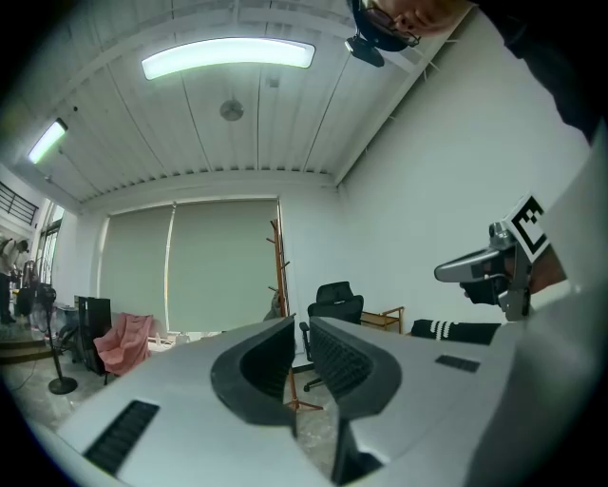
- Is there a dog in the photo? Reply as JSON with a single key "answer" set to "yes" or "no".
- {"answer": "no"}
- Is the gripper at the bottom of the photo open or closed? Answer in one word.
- open
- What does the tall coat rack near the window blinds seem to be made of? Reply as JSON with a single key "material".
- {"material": "wood"}
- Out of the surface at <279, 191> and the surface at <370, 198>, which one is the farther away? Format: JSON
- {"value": "surface at <279, 191>"}
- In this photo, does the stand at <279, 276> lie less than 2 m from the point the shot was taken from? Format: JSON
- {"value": true}
